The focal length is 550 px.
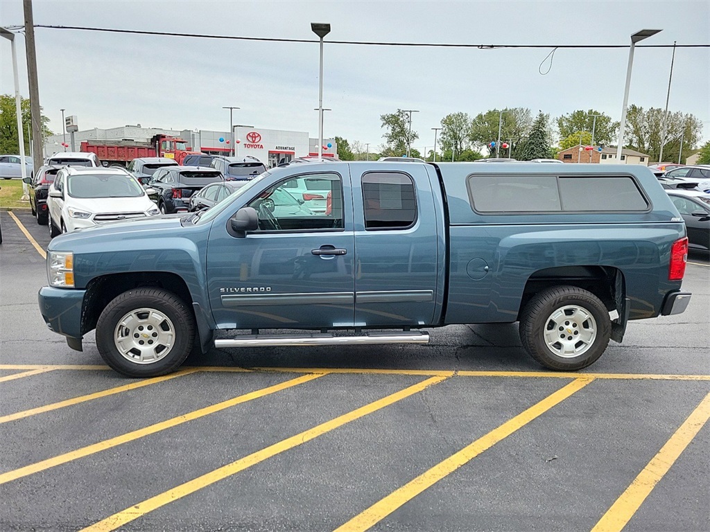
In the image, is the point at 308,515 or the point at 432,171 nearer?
the point at 308,515

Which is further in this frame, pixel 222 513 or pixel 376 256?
pixel 376 256

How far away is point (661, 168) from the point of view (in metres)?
31.1

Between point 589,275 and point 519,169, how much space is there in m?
1.20

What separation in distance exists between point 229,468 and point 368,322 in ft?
6.30

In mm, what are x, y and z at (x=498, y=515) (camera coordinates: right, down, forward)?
(785, 1370, 3033)

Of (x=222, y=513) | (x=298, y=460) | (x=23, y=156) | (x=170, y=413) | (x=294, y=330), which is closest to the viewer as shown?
(x=222, y=513)

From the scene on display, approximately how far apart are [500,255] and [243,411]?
2.55 meters

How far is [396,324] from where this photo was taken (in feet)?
16.6

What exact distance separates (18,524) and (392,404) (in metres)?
2.59

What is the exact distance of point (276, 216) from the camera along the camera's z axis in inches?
192

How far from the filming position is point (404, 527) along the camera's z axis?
2.93 metres

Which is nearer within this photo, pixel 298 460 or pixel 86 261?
pixel 298 460

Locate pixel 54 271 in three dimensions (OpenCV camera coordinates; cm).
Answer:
(-257, 5, 473)

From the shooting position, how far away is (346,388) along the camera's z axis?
15.6 ft

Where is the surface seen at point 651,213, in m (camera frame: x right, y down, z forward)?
(2.71, -0.48, 5.06)

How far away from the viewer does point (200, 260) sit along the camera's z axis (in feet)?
15.4

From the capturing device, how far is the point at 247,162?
20.6 m

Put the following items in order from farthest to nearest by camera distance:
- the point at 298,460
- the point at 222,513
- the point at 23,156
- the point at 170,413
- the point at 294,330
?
the point at 23,156 → the point at 294,330 → the point at 170,413 → the point at 298,460 → the point at 222,513

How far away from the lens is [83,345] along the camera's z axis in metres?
5.79

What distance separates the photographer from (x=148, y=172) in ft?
76.2

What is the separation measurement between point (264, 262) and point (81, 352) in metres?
2.29

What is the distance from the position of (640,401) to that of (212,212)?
13.2 feet
